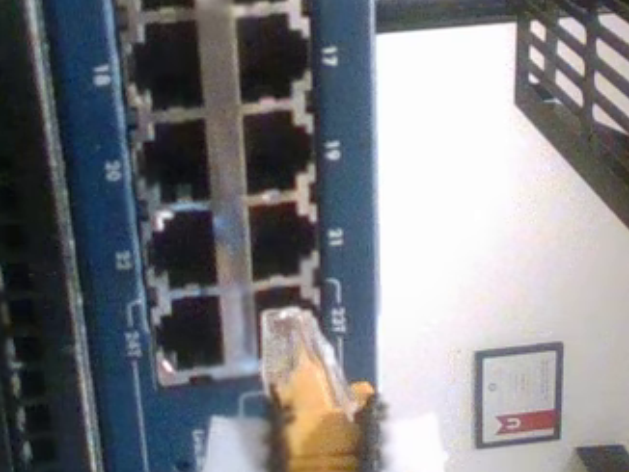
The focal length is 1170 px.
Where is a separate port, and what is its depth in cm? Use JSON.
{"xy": [271, 47], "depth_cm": 16.4}
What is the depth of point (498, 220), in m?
4.475
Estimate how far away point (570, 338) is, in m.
4.873
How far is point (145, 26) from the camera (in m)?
0.159
